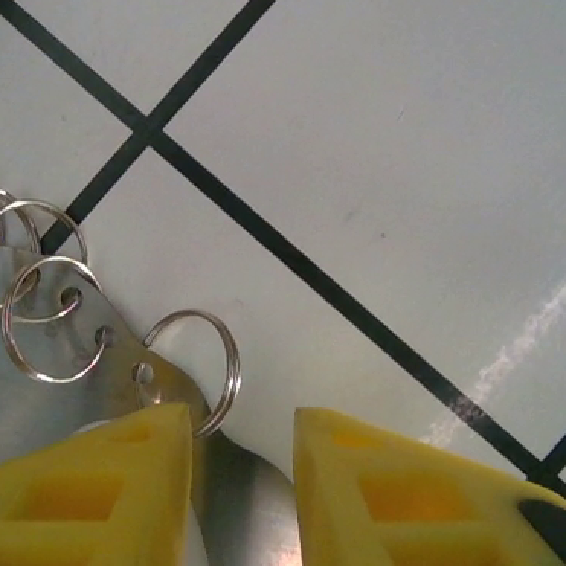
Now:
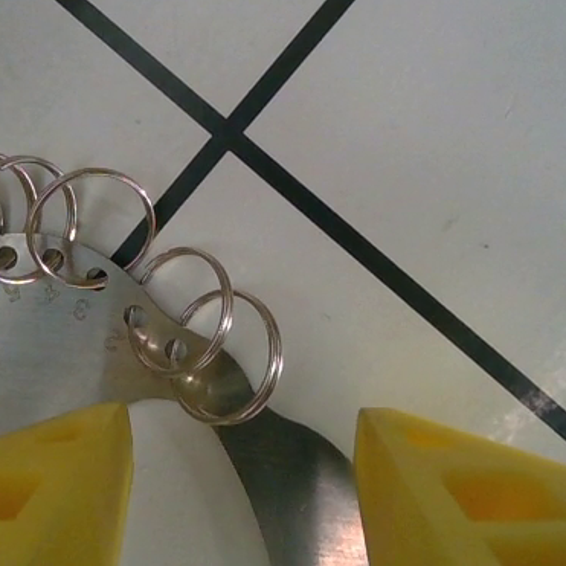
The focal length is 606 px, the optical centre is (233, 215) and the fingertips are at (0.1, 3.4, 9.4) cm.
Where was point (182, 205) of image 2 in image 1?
[102, 198]
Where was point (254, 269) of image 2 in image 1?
[172, 261]
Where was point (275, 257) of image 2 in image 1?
[192, 249]
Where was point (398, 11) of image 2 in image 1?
[305, 21]
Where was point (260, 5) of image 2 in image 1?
[179, 12]
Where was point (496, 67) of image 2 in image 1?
[391, 73]
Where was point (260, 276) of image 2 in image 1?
[178, 269]
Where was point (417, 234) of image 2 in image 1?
[322, 225]
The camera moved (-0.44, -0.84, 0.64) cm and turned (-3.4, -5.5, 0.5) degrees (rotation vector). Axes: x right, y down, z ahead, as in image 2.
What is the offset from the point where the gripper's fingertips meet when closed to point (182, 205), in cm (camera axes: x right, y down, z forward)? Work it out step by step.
In image 1: (102, 198)
Lens distortion: small
Without the rotation = (102, 198) rotated by (3.4, 5.5, -0.5) degrees = (161, 163)
Disparity in y = 163 - 205 = -42 px
Pixels from centre = 163 - 215 = -52 px
Depth = (focal length * move down - pixels from centre * move ahead) / disparity = (606 * (-0.84) - (-52) * 0.64) / (-42) = (-509.04 - (-33.28)) / (-42) = -475.76 / (-42) = 11.3 cm
Right of the camera = (x - centre x) * depth / focal length = (182 - 233) * 11.3 / 606 = -1.0 cm
Down from the camera = (y - centre y) * depth / focal length = (205 - 215) * 11.3 / 606 = -0.2 cm
Offset = (right, down, depth) - fingertips = (-1.0, -0.2, 11.3) - (0.1, 3.4, 9.4) = (-1.1, -3.6, 1.9) cm
Would the fingertips close on that exact spot? no
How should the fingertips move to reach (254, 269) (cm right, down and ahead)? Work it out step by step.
In image 1: (172, 261)
Lens distortion: small
Without the rotation = (172, 261) rotated by (3.4, 5.5, -0.5) degrees = (231, 225)
Disparity in y = 225 - 269 = -44 px
Pixels from centre = 225 - 215 = 10 px
Depth = (focal length * move down - pixels from centre * move ahead) / disparity = (606 * (-0.84) - 10 * 0.64) / (-44) = (-509.04 - 6.4) / (-44) = -515.44 / (-44) = 11.7 cm
Right of the camera = (x - centre x) * depth / focal length = (254 - 233) * 11.7 / 606 = 0.4 cm
Down from the camera = (y - centre y) * depth / focal length = (269 - 215) * 11.7 / 606 = 1.0 cm
Offset = (right, down, depth) - fingertips = (0.4, 1.0, 11.7) - (0.1, 3.4, 9.4) = (0.3, -2.4, 2.3) cm
Would the fingertips close on that exact spot? no
